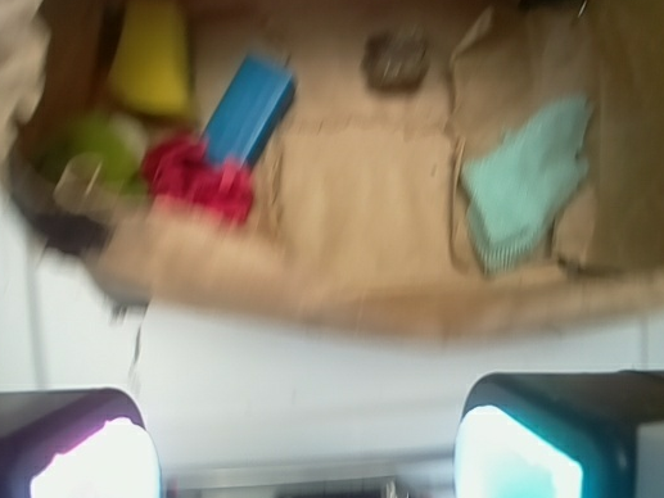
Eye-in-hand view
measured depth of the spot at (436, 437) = 0.247 m
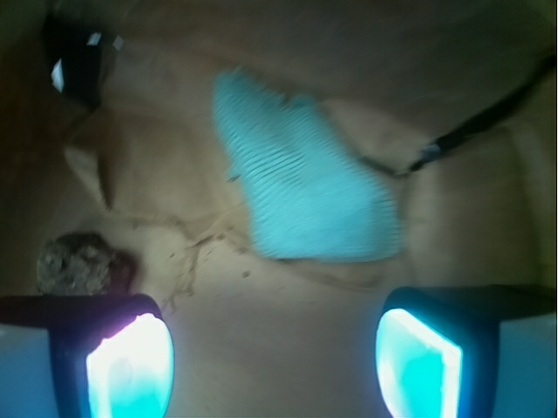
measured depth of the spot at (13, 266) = 0.121 m
